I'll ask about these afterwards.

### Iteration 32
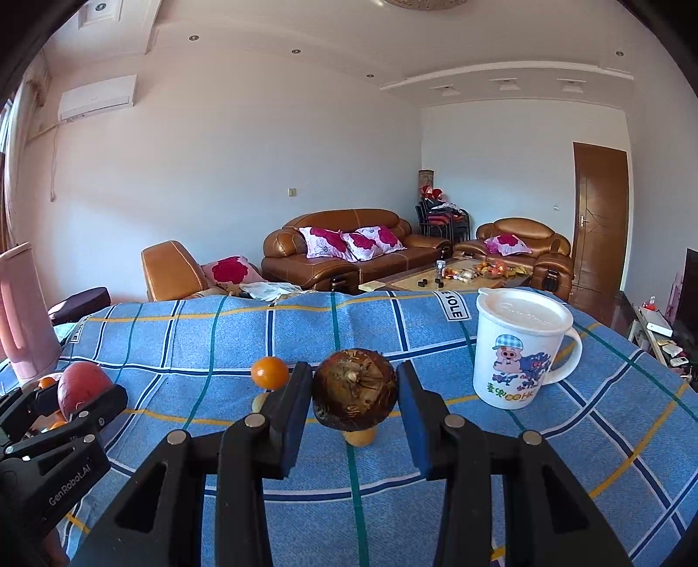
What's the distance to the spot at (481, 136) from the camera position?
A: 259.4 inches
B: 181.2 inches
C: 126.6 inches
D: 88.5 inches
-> C

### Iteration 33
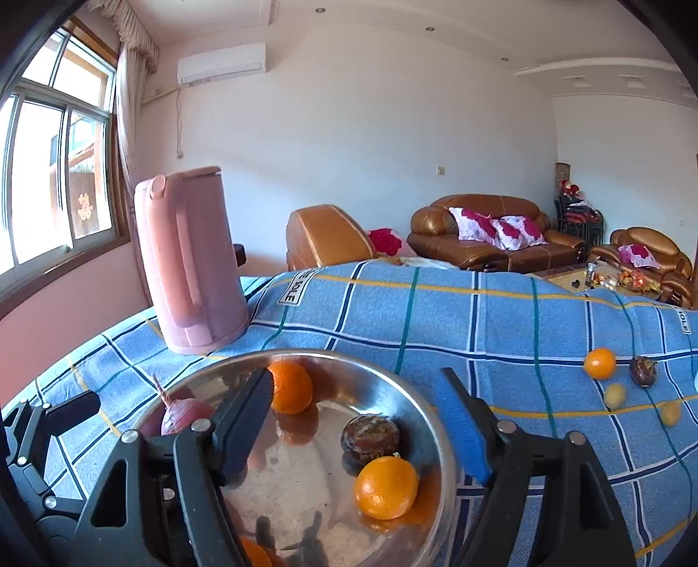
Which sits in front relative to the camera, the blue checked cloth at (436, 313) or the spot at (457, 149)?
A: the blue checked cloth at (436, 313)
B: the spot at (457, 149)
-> A
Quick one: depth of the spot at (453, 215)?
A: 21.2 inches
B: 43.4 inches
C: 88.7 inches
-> C
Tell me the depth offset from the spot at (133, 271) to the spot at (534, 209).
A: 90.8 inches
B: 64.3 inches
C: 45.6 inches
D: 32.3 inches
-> C

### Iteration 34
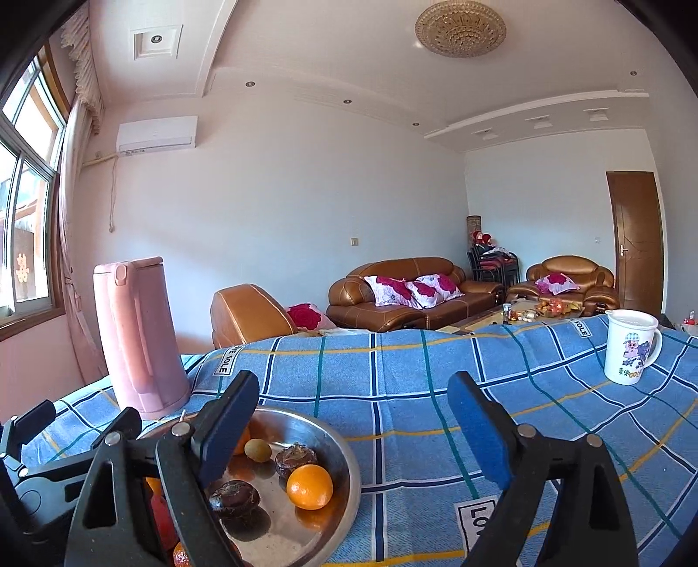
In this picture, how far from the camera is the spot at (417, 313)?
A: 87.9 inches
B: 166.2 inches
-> A
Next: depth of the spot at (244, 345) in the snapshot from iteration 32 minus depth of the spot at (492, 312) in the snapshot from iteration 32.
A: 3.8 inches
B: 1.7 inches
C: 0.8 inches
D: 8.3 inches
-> A
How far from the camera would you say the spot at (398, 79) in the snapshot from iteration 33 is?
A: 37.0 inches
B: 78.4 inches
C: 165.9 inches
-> B
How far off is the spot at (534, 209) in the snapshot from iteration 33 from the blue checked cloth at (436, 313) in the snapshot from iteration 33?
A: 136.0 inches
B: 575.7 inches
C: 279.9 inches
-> A
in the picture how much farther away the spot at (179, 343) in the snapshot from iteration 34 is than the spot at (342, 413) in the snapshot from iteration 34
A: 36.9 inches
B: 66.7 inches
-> B
